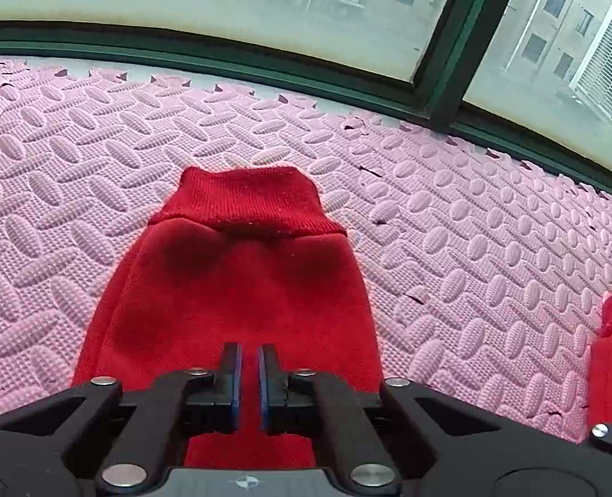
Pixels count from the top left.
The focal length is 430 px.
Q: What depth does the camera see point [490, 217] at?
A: Estimated at 321 mm.
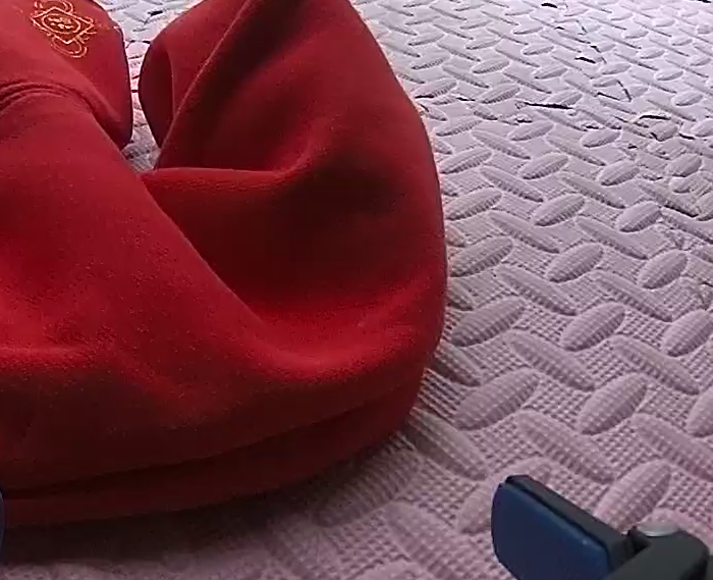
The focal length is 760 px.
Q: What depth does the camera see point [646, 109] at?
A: Estimated at 410 mm.
